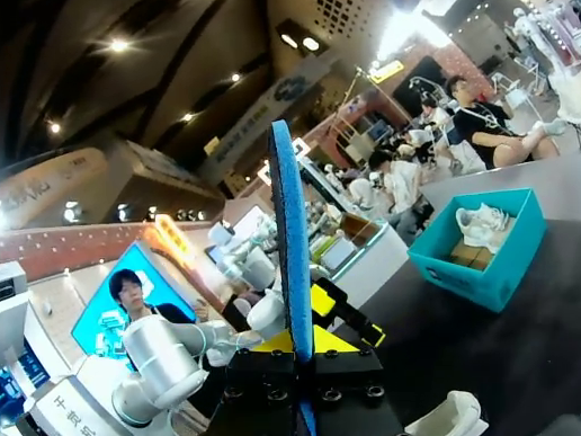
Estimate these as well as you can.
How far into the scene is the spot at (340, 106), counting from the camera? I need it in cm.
628.9 centimeters.
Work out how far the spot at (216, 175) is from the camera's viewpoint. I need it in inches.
282.5 inches, roughly.
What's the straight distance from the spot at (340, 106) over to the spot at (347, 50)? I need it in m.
Roughly 1.759 meters in a straight line.
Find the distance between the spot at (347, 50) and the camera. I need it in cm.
Around 506.4 centimeters.
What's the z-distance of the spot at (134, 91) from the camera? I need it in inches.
Looks like 148.4 inches.
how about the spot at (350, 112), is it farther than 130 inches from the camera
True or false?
True.
